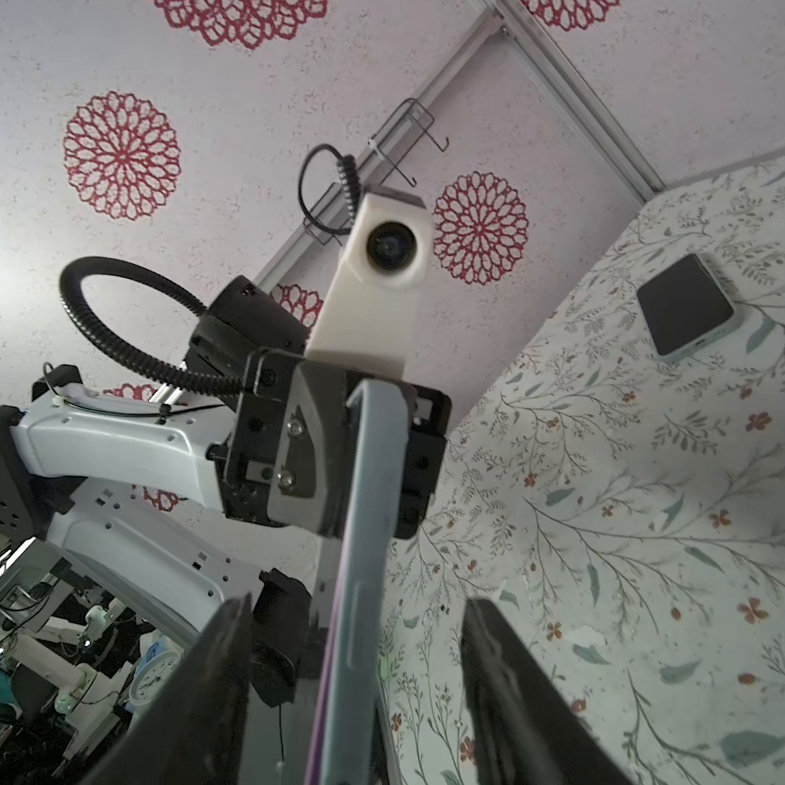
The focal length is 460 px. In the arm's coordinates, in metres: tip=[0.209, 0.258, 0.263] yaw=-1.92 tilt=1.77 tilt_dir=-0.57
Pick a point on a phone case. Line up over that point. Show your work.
Phone case: pixel (370, 489)
Going straight down, the gripper lands: below the image
Gap right in the image ≈ 0.015 m
Gap up in the image ≈ 0.023 m
Image right, in the arm's axes = (cos(yaw), sin(yaw)) = (cos(-1.92), sin(-1.92)) = (-0.342, -0.940)
Image up, in the arm's axes = (-sin(yaw), cos(yaw)) = (0.940, -0.342)
Move = gap right · image right + gap up · image up = 0.015 · (-0.342, -0.940) + 0.023 · (0.940, -0.342) = (0.016, -0.022) m
Target = tip + move = (0.209, 0.258) + (0.016, -0.022) = (0.225, 0.236) m
Length of the move = √(0.016² + (-0.022)²) = 0.027 m
Lined up before moving (within 0.02 m)? 0.027 ≥ 0.02, so no
